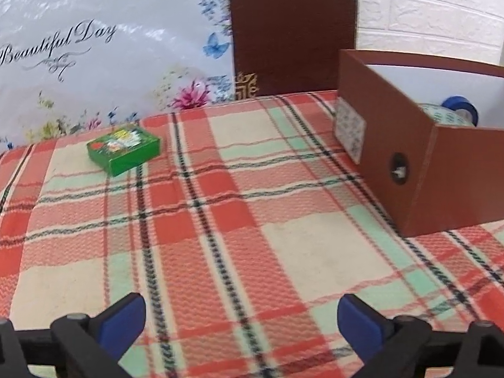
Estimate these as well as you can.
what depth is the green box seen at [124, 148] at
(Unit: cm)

Approximately 35.1 cm.

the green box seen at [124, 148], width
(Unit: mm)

The green box seen at [124, 148]: about 70 mm.

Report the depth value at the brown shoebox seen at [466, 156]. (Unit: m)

About 0.221 m from the camera.

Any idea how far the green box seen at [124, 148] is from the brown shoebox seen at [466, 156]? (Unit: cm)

It's about 31.4 cm.

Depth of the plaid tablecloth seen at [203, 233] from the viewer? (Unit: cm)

I'd estimate 27.7 cm.

